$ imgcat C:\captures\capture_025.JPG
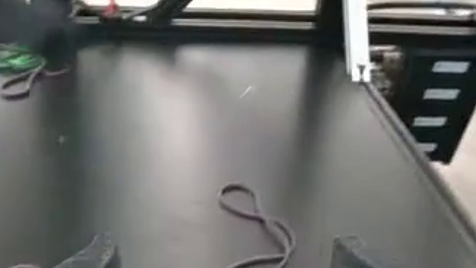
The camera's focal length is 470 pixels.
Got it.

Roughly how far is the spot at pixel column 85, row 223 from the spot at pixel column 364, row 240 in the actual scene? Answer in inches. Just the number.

7.6

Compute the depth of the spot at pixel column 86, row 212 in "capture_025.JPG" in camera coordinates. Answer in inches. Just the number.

12.7

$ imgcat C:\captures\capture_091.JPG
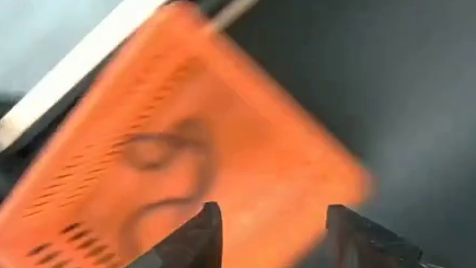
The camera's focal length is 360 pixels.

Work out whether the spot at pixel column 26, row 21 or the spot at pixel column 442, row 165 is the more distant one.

spot at pixel column 26, row 21

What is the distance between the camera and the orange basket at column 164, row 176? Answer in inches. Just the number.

8.5

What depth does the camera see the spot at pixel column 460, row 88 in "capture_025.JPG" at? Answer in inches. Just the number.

27.9

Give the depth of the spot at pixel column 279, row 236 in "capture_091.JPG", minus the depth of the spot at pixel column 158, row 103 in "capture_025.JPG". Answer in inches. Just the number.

-10.3

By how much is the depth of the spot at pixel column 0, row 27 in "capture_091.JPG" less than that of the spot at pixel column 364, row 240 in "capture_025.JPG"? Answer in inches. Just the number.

3.7

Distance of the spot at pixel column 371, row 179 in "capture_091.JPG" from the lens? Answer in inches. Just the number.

8.0

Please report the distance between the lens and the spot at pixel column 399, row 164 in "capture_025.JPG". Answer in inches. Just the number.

16.6

